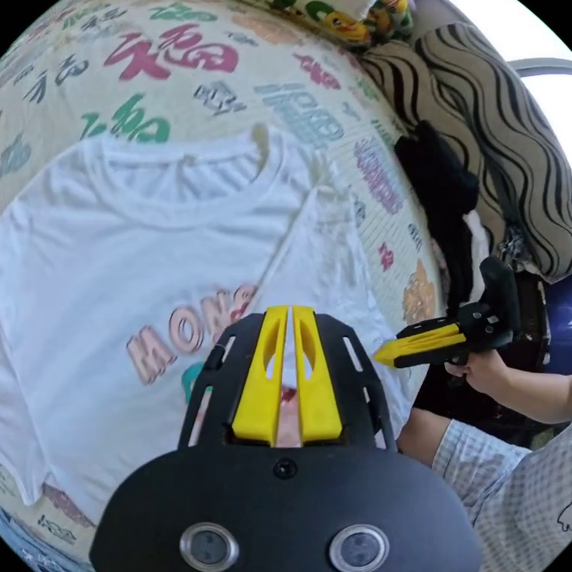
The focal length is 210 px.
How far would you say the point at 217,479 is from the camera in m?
0.038

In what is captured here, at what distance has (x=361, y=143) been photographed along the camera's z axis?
0.400 m

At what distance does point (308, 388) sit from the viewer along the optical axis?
2.80 inches

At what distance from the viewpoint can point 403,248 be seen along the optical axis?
0.439m

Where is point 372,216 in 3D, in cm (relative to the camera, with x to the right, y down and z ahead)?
(16.6, -13.6, 37.9)

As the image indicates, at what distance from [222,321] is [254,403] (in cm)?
13.5

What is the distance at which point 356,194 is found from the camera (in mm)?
359

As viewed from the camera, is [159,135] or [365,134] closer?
[159,135]

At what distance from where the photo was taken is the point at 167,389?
15.8 cm

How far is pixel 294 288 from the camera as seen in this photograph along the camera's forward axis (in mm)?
233

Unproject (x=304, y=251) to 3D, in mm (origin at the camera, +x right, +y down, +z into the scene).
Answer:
(22, -41, 244)

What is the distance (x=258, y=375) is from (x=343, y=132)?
1.567 ft

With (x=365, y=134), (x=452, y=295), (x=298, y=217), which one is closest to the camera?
(x=298, y=217)

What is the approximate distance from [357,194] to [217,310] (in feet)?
1.055

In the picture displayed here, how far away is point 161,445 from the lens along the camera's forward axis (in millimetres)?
142

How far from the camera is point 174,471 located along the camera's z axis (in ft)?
0.127

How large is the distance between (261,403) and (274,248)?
0.177 meters

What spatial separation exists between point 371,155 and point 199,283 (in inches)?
18.36

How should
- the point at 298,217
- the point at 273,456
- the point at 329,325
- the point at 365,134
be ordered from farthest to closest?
the point at 365,134, the point at 298,217, the point at 329,325, the point at 273,456

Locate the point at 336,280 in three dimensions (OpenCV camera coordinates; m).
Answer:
(0.066, -0.007, 0.270)

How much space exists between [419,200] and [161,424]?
0.768 meters

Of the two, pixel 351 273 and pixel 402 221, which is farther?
pixel 402 221

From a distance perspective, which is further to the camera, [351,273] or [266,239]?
[351,273]
